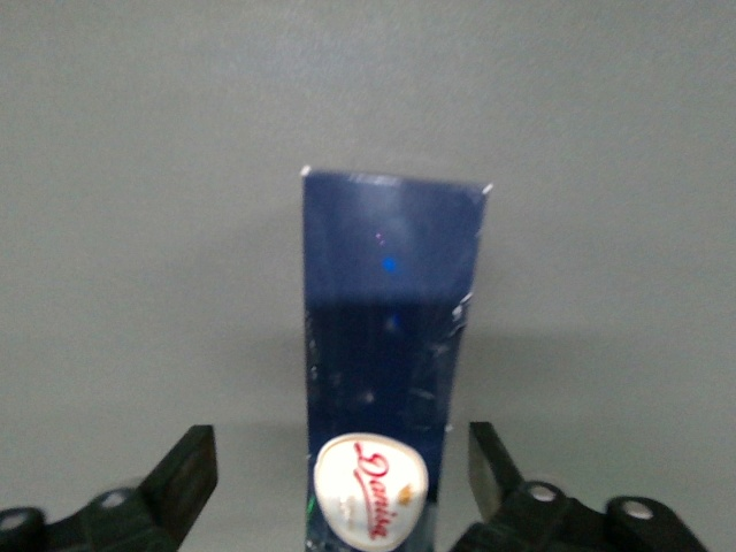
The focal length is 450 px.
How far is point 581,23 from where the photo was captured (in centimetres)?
19.0

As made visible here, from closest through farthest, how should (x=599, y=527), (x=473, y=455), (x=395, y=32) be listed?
1. (x=599, y=527)
2. (x=473, y=455)
3. (x=395, y=32)

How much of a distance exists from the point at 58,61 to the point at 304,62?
0.114 m

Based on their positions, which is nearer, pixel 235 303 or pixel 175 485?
pixel 175 485

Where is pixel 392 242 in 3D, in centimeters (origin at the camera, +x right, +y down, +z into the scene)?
(0.6, -1.1, 12.1)

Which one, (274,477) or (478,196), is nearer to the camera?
(478,196)

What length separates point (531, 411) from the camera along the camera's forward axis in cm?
23.8

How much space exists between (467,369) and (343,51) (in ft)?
0.541

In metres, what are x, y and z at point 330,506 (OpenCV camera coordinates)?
(-0.013, 0.069, 0.137)

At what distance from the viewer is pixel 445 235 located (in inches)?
4.70

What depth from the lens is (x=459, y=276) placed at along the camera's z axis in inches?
4.88

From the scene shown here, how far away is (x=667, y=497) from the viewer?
0.803ft

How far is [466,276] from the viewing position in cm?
12.5

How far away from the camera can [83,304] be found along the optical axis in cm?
23.4

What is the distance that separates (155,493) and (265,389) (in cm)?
12.8

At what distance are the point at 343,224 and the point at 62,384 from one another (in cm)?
21.9

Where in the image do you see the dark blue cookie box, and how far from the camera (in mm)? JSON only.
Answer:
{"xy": [385, 312], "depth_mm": 125}

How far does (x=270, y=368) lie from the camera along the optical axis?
0.776 feet
